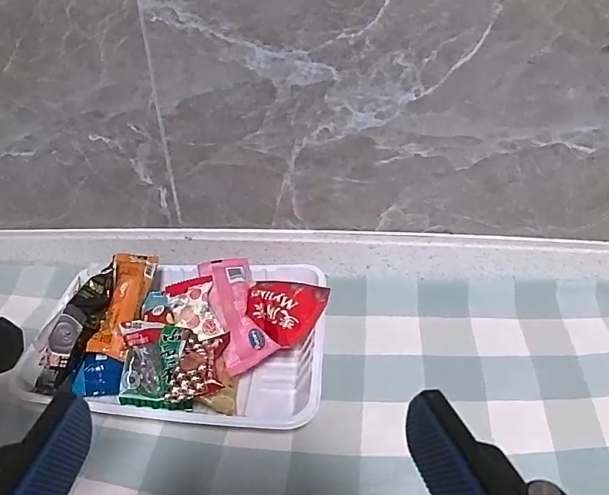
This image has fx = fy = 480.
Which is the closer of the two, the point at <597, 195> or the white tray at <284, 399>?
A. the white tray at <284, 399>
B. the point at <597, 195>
A
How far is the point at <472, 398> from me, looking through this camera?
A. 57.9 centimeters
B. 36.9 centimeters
B
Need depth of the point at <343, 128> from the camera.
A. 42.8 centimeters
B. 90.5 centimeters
A
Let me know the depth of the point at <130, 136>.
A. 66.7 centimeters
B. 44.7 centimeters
B
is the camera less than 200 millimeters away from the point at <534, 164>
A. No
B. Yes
A
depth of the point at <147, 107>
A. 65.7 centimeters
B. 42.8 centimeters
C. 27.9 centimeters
B
